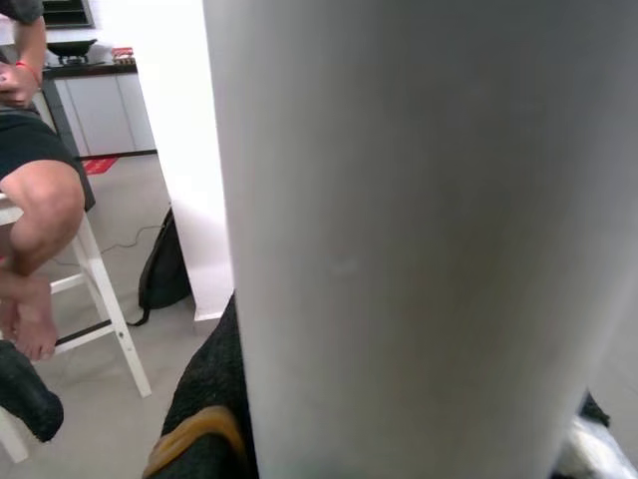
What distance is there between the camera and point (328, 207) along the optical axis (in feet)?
0.219

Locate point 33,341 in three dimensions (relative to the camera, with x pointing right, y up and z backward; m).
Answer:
(-0.651, -0.242, -0.909)

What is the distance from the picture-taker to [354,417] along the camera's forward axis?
0.248 feet

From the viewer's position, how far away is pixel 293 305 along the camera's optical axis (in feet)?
0.239

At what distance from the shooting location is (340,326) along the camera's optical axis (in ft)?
0.235

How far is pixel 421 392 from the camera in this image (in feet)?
0.241

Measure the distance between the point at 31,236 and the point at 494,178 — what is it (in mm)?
998

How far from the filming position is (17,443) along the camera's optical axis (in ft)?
3.297

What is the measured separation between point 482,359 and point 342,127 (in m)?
0.048

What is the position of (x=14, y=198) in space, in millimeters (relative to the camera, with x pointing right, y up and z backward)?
(-630, 76, -825)

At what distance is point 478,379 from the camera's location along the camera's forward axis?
0.072m

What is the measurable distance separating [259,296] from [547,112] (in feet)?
0.180

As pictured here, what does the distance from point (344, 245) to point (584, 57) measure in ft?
0.135

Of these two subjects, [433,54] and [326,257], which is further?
[326,257]

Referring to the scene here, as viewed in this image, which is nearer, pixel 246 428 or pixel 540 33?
pixel 540 33

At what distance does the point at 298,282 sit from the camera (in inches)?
2.81

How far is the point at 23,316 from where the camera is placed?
0.895 metres

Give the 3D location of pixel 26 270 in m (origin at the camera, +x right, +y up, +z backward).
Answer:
(-0.639, -0.078, -0.871)

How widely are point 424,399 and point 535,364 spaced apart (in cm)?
2.0

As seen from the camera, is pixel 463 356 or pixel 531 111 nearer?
pixel 531 111
